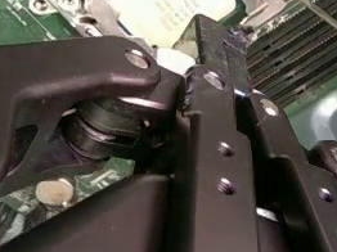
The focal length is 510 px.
The camera is separated from the surface at (115, 219) by 8 centimetres.
The surface at (273, 34) lies at roughly 22 centimetres from the camera.
From the viewpoint of this photo, the surface at (327, 103) is 25 centimetres away.
